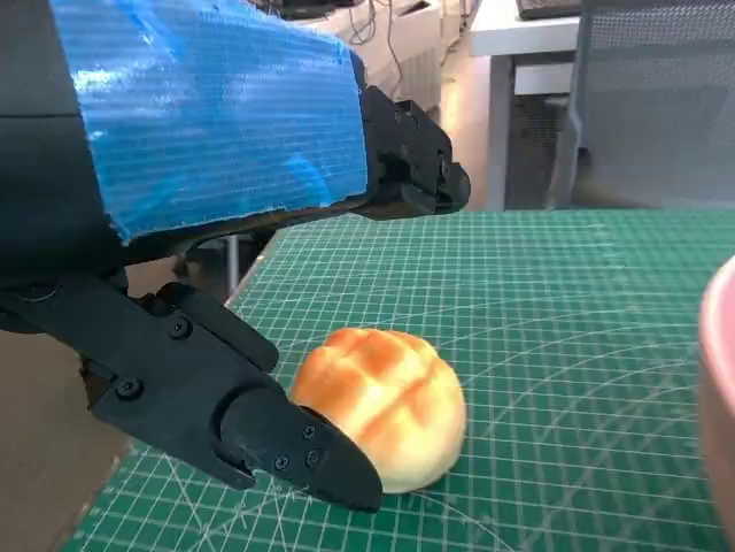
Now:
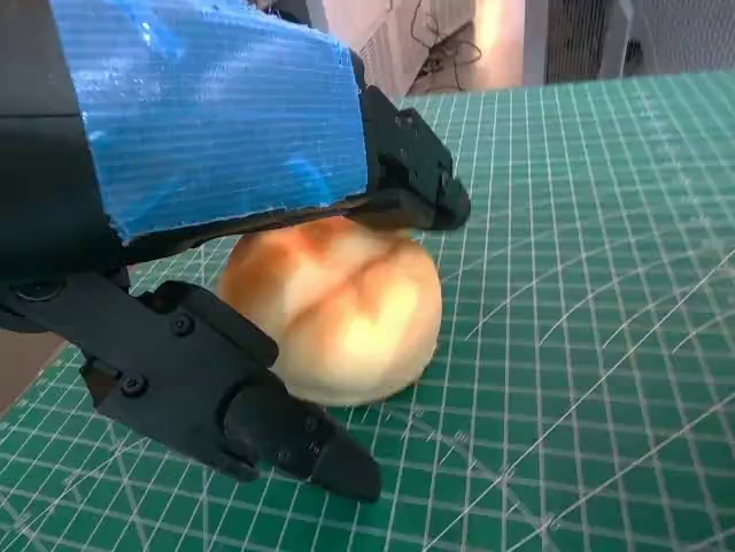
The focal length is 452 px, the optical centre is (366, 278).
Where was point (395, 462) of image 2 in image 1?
[439, 541]
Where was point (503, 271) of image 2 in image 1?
[504, 381]
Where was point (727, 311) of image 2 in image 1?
[672, 419]
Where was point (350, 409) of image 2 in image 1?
[399, 496]
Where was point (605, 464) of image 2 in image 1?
[594, 541]
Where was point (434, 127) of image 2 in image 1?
[434, 243]
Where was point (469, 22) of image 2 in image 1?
[436, 107]
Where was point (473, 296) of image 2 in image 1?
[484, 401]
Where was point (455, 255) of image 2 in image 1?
[465, 365]
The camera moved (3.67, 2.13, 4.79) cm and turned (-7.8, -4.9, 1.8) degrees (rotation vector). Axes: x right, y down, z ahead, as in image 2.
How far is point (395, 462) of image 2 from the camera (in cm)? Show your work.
Same point in image 1: (439, 541)
Lens distortion: small
With the camera's turn undone = (439, 541) rotated by (7.8, 4.9, -1.8) degrees = (480, 465)
Disparity in x = 480 - 395 = 85 px
Pixels from centre = 480 - 366 = 114 px
Depth = (focal length · move right - pixels from centre · move ahead) / disparity = (452 · 3.67 - 114 · 4.79) / 85 = (1658.84 - 546.06) / 85 = 1112.78 / 85 = 13.1 cm
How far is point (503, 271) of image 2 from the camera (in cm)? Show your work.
Same point in image 1: (504, 381)
Lens distortion: small
With the camera's turn undone = (504, 381) rotated by (7.8, 4.9, -1.8) degrees = (546, 315)
Disparity in y = 315 - 271 = 44 px
Pixels from centre = 315 - 278 = 37 px
Depth = (focal length · move down - pixels from centre · move ahead) / disparity = (452 · 2.13 - 37 · 4.79) / 44 = (962.76 - 177.23) / 44 = 785.53 / 44 = 17.9 cm
